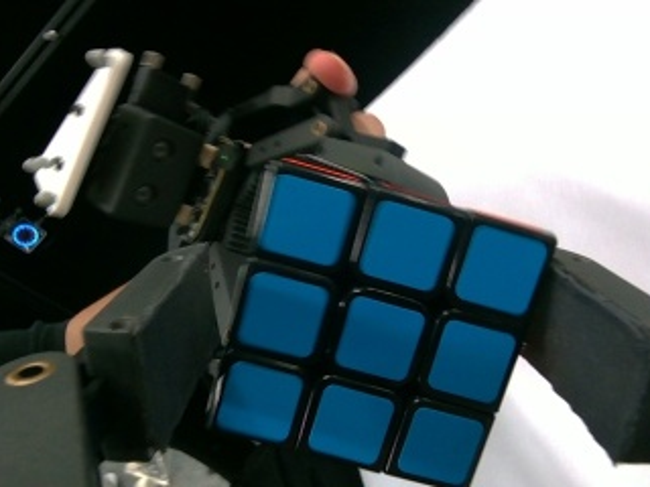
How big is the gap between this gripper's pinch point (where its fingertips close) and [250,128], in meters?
0.105

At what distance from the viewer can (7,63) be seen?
1.055 m

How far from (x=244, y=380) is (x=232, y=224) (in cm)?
10.6

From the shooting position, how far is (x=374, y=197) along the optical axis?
8.6 centimetres

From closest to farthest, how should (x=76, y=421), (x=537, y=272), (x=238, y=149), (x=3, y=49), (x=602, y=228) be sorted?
(x=76, y=421)
(x=537, y=272)
(x=238, y=149)
(x=602, y=228)
(x=3, y=49)

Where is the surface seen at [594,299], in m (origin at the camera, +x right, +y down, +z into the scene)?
(0.043, 0.009, 0.070)

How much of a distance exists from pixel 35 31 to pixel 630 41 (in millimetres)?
1220

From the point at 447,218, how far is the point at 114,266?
1.395 metres

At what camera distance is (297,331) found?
0.291 ft

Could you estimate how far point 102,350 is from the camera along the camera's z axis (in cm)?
6.3

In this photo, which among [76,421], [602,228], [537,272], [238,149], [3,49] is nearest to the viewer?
[76,421]

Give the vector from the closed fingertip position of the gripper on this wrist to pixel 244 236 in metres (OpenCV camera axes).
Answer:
(-0.044, -0.012, 0.074)

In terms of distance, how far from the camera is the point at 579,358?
0.074 meters

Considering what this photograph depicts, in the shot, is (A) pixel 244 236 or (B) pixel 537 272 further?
(A) pixel 244 236

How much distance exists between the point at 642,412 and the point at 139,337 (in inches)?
2.87

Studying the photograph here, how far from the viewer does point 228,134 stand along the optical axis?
19.2cm

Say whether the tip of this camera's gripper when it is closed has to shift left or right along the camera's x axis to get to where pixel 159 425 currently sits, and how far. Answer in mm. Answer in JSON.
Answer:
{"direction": "left", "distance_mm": 36}

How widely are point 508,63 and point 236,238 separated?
30.0 cm

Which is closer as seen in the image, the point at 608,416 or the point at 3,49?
the point at 608,416

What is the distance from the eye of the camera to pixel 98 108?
151mm

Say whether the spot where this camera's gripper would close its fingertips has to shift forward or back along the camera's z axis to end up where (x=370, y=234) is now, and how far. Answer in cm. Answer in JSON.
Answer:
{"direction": "back", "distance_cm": 2.4}

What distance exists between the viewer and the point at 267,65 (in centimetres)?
119.1

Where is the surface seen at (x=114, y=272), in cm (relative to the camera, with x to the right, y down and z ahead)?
(-63.1, 8.9, 132.6)

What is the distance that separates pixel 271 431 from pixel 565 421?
13.7cm

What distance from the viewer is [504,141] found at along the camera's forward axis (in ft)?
1.008

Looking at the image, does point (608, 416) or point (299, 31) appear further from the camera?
point (299, 31)

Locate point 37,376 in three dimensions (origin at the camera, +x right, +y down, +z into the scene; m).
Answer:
(-0.040, 0.018, 0.060)
